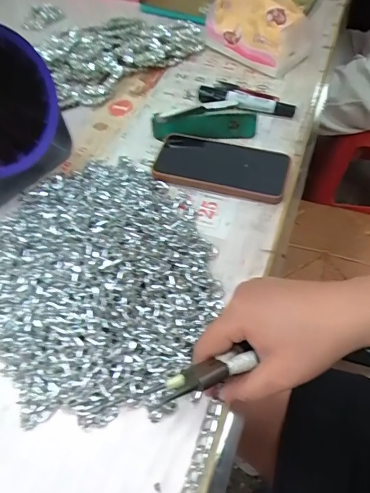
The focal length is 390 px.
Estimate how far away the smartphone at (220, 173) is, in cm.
47.9
